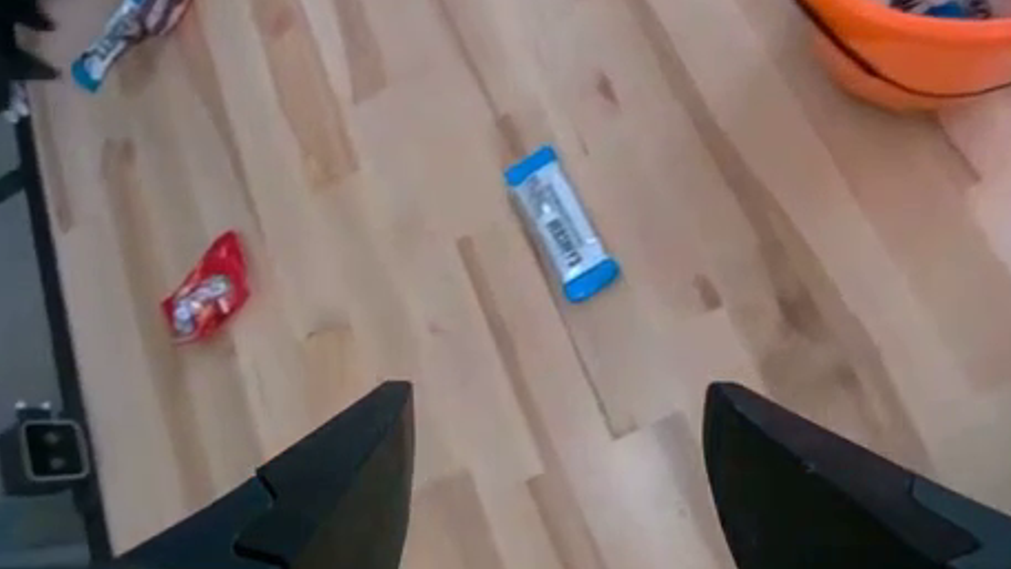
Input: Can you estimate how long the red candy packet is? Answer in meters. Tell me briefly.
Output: The longest side of the red candy packet is approximately 0.074 m.
